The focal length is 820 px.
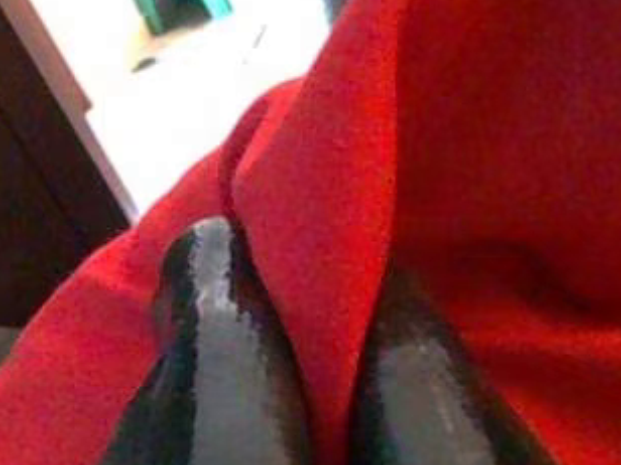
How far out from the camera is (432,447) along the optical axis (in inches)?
2.41

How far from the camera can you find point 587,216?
3.99 inches

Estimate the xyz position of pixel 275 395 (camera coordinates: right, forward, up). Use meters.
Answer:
(-0.003, 0.061, -0.012)

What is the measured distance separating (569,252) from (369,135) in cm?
4.3

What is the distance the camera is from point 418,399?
0.063 metres

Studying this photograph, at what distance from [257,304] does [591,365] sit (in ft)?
0.163

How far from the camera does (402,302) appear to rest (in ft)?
0.230

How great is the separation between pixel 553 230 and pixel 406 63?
0.111 feet

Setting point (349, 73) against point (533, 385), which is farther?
point (533, 385)

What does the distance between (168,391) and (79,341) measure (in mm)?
56

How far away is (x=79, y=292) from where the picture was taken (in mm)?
119

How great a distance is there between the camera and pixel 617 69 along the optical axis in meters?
0.090

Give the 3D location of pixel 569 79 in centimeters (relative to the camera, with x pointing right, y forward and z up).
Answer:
(2.7, 8.9, 1.6)

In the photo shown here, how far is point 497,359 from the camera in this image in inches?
3.89

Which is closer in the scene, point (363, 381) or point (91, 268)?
point (363, 381)

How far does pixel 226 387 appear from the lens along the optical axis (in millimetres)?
61

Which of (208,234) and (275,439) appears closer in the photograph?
(275,439)
